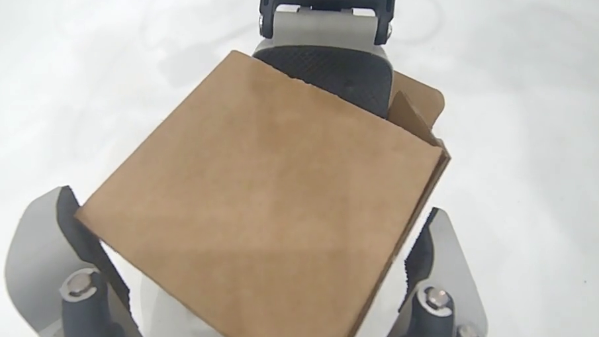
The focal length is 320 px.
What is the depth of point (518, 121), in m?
0.198
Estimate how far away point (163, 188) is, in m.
0.097
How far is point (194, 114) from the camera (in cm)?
10.7
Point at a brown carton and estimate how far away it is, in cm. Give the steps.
Pixel: (259, 212)
Edge pixels: (168, 116), (381, 278)
Apparent span = √((381 − 168)² + (278 − 116)²) = 268 px
Actual span ≈ 8.4 cm
Distance = focal length × actual span ÷ apparent span = 320 × 8.4 ÷ 268 = 10.0 cm
